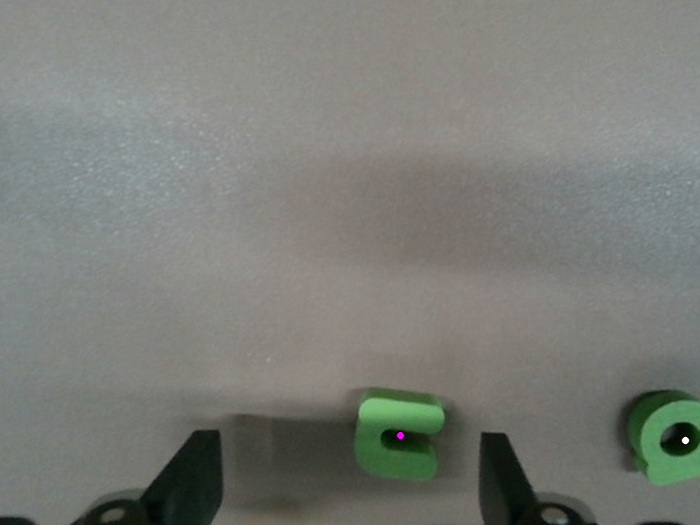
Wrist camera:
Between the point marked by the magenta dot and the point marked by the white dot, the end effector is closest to the point marked by the magenta dot.
